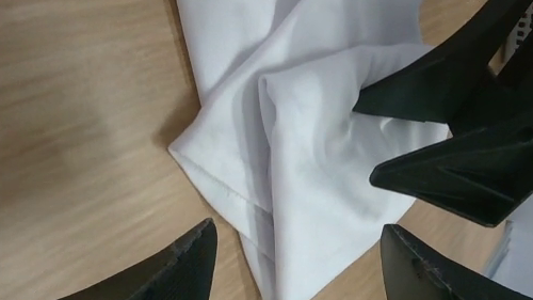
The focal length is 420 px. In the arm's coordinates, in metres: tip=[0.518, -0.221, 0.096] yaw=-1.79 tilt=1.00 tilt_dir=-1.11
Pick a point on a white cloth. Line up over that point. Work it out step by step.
White cloth: at (293, 24)
Going straight down, the gripper lands at: (175, 181)
Offset right in the picture ≈ 0.065 m
Offset up in the picture ≈ 0.071 m
Picture right, in the arm's axes = (cos(yaw), sin(yaw)) = (cos(-1.79), sin(-1.79)) = (-0.217, -0.976)
Picture up, in the arm's axes = (-sin(yaw), cos(yaw)) = (0.976, -0.217)
Move = offset right * picture right + offset up * picture up = 0.065 * (-0.217, -0.976) + 0.071 * (0.976, -0.217) = (0.055, -0.079) m
New position = tip + move = (0.518, -0.221) + (0.055, -0.079) = (0.573, -0.300) m
Length of the move = sqrt(0.055^2 + (-0.079)^2) = 0.096 m
Already lined up (within 0.02 m)? 0.096 >= 0.02, so no
